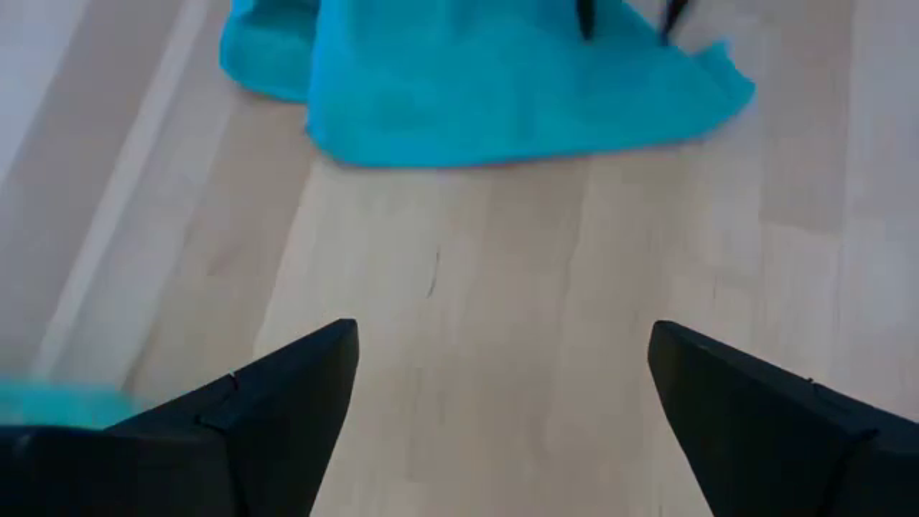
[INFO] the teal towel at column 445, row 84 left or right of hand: left
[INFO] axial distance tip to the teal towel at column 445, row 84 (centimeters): 17.4
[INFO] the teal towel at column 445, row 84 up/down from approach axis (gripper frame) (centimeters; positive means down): -6.1
